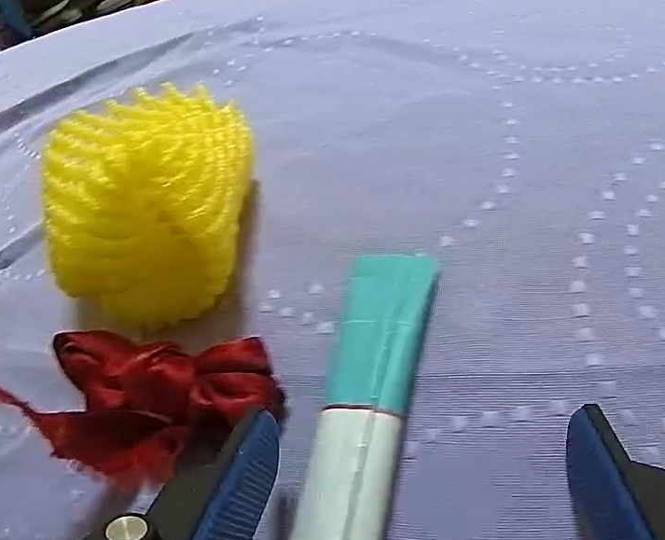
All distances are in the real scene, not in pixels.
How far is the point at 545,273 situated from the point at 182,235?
0.095 m

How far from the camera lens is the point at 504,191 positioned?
0.545ft

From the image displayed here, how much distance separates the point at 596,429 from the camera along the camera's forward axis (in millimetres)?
94

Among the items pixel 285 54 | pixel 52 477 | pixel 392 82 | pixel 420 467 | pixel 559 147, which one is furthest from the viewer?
pixel 285 54

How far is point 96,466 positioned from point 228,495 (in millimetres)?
60

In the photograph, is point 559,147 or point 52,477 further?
point 559,147

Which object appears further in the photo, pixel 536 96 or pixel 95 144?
pixel 536 96

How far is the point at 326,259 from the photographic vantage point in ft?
0.555

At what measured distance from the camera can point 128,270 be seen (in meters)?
0.147

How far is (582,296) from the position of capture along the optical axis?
0.136 metres

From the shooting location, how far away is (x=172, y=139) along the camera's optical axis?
0.485ft

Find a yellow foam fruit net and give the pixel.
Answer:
(148, 214)

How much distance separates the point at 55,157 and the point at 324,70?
12.3 cm

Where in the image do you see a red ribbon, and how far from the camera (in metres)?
(162, 391), 0.136 metres

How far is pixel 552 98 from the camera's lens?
0.188 meters

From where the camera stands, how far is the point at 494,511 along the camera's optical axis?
11.1 cm

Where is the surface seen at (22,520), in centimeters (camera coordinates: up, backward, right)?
(-7.2, -14.2, -9.5)

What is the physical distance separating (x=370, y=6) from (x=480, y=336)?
0.653 feet

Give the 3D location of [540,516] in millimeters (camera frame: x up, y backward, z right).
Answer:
(-52, -108, 42)
